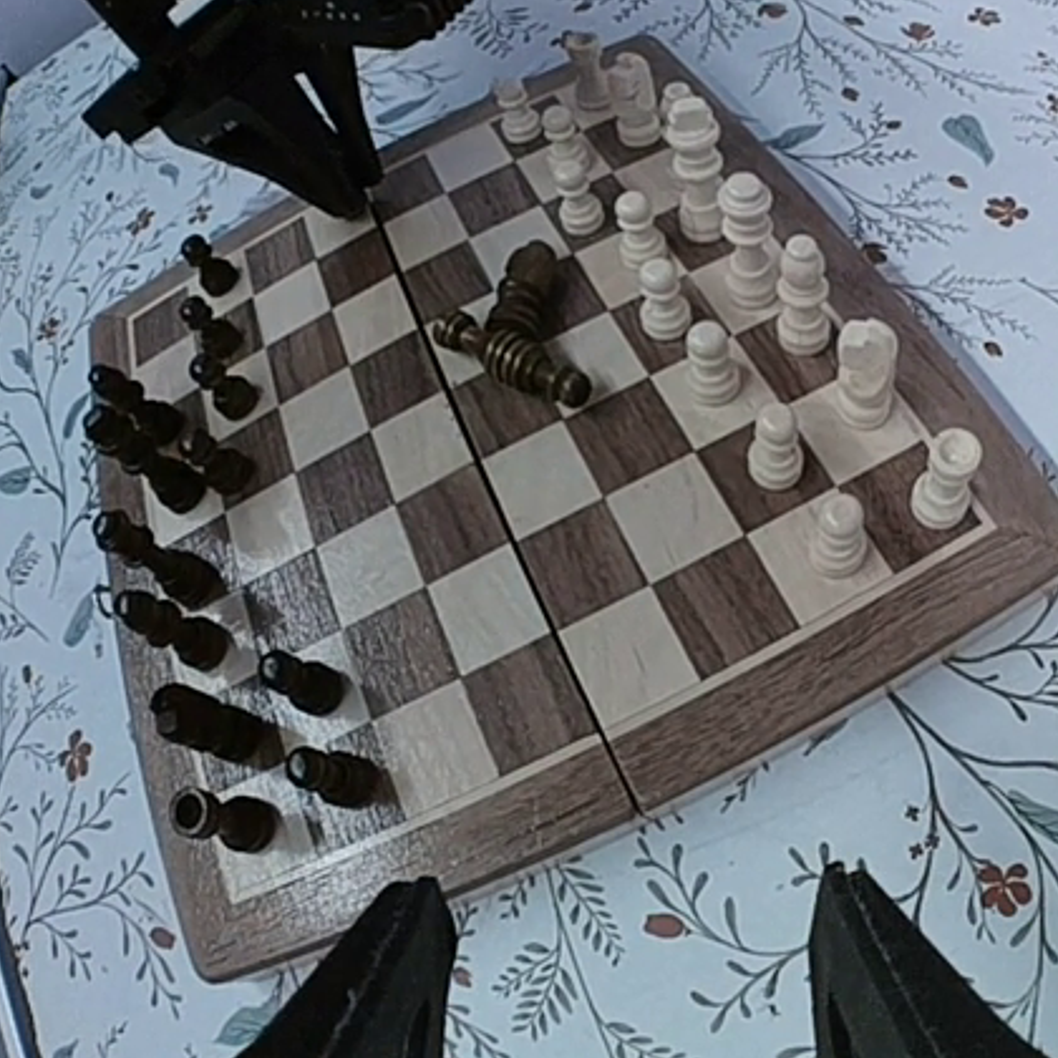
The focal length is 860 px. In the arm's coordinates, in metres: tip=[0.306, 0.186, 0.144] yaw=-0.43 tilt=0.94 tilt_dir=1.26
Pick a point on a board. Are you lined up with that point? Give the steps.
Board: pixel (568, 608)
Going straight down, the gripper lands at: (710, 904)
Error right in the picture ~ -0.033 m
Error up in the picture ~ 0.081 m
Picture right, in the arm's axes = (cos(yaw), sin(yaw)) = (cos(-0.43), sin(-0.43)) = (0.909, -0.417)
Picture up, in the arm's axes = (-sin(yaw), cos(yaw)) = (0.417, 0.909)
Move = error right * picture right + error up * picture up = -0.033 * (0.909, -0.417) + 0.081 * (0.417, 0.909) = (0.004, 0.087) m
Goal = tip + move = (0.306, 0.186) + (0.004, 0.087) = (0.310, 0.273) m
Distance to move = sqrt(0.004**2 + 0.087**2) = 0.087 m
Lined up (within 0.02 m)? 0.087 >= 0.02, so no
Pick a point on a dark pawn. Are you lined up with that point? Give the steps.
Dark pawn: pixel (311, 683)
Going straight down, the gripper lands at: (710, 904)
Error right in the picture ~ -0.104 m
Error up in the picture ~ 0.059 m
Picture right, in the arm's axes = (cos(yaw), sin(yaw)) = (cos(-0.43), sin(-0.43)) = (0.909, -0.417)
Picture up, in the arm's axes = (-sin(yaw), cos(yaw)) = (0.417, 0.909)
Move = error right * picture right + error up * picture up = -0.104 * (0.909, -0.417) + 0.059 * (0.417, 0.909) = (-0.070, 0.097) m
Goal = tip + move = (0.306, 0.186) + (-0.070, 0.097) = (0.236, 0.283) m
Distance to move = sqrt((-0.070)**2 + 0.097**2) = 0.120 m
Lined up (within 0.02 m)? 0.120 >= 0.02, so no
